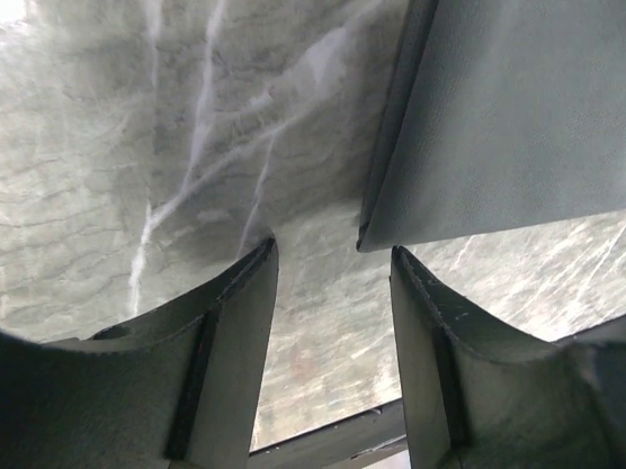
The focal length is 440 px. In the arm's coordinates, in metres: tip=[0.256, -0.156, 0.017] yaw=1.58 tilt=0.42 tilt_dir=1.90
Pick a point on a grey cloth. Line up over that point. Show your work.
Grey cloth: at (556, 104)
Going straight down, the gripper lands at: (323, 234)
Gap right in the picture: about 0.080 m
Gap up in the picture: about 0.039 m
Picture right, in the arm's axes = (cos(yaw), sin(yaw)) = (cos(1.58), sin(1.58)) = (-0.009, 1.000)
Picture up, in the arm's axes = (-sin(yaw), cos(yaw)) = (-1.000, -0.009)
Move = gap right * picture right + gap up * picture up = 0.080 * (-0.009, 1.000) + 0.039 * (-1.000, -0.009) = (-0.040, 0.080) m
Target = tip + move = (0.256, -0.156) + (-0.040, 0.080) = (0.216, -0.076) m
Distance to move = sqrt((-0.040)^2 + 0.080^2) = 0.089 m
Lined up to begin with (within 0.02 m)? 0.089 >= 0.02, so no
